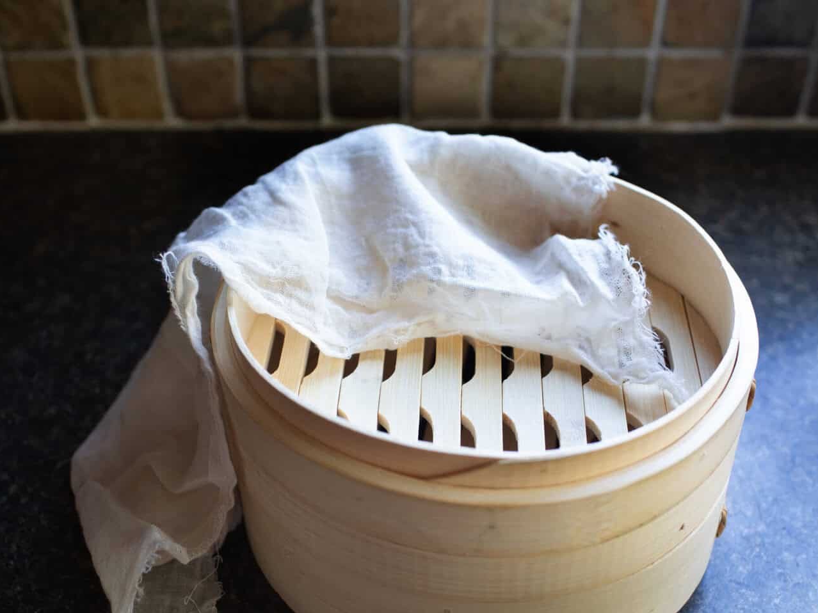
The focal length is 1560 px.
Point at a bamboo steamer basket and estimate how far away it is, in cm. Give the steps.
Pixel: (493, 503)
Edge pixels: (248, 531), (742, 416)
Size in pixels = sqrt((742 - 248)^2 + (531 - 416)^2) = 507 px
Actual size: about 22.2 cm
Distance = focal length * actual size / size in pixels = 1560 * 22.2 / 507 = 68.3 cm
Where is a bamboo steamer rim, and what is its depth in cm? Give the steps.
Pixel: (603, 446)
Edge pixels: (216, 355), (755, 359)
Size in pixels = sqrt((755 - 216)^2 + (359 - 355)^2) = 539 px
Actual size: about 23.9 cm
Distance = focal length * actual size / size in pixels = 1560 * 23.9 / 539 = 69.2 cm
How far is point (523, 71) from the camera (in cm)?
102.7
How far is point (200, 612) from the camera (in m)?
0.73
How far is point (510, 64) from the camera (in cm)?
102.3
